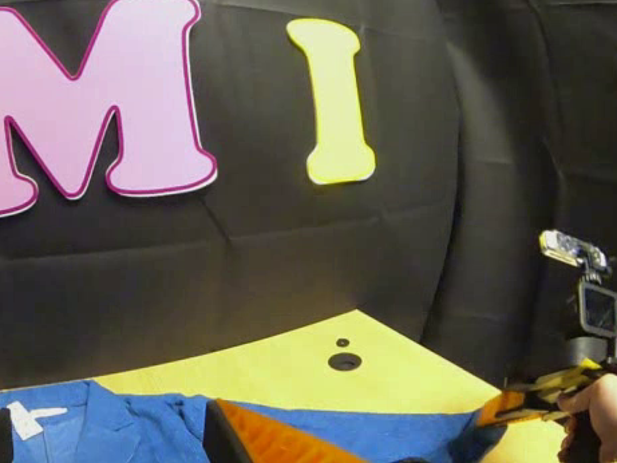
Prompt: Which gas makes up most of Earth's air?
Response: Nitrogen.

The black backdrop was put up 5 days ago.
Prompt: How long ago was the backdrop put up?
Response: 5 days ago.

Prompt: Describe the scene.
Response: A blue garment lies on a pale yellow tabletop in front of a black fabric backdrop. A large pink M and a yellow I hang on the backdrop. At the right, a hand holds a device with orange tips near the garment's sleeve.

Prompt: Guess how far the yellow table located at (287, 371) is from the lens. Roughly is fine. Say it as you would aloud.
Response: Sixty-eight centimetres.

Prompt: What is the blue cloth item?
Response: It is a collared garment that looks like a shirt.

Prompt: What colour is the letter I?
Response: Yellow.

